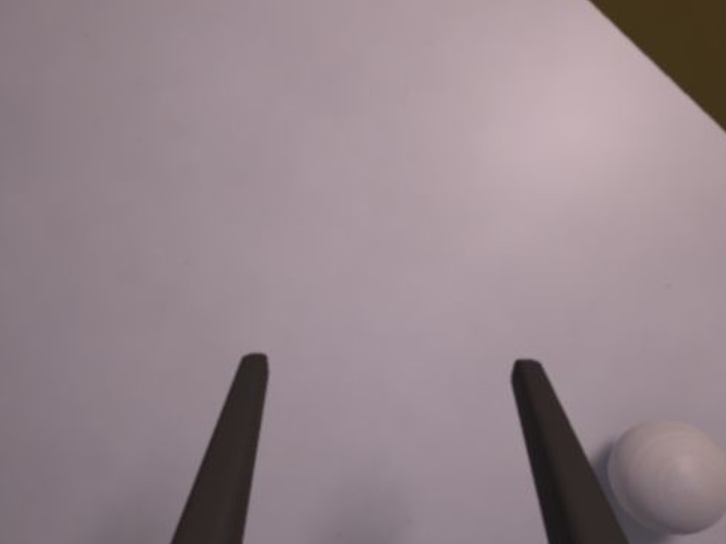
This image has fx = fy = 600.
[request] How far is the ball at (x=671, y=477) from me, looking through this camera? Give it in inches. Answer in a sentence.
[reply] The distance from the camera to the ball at (x=671, y=477) is 8.7 in.
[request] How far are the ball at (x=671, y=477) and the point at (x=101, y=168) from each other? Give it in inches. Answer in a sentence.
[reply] A straight line from the ball at (x=671, y=477) to the point at (x=101, y=168) would be 10.8 in long.
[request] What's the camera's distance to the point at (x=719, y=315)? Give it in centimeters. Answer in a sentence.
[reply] In camera coordinates, the point at (x=719, y=315) has a depth of 26.4 cm.
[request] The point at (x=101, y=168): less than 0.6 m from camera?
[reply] yep
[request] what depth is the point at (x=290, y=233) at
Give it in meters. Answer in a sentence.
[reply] In this image, the depth of the point at (x=290, y=233) is roughly 0.276 m.
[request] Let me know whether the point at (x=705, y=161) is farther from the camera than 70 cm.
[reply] nope
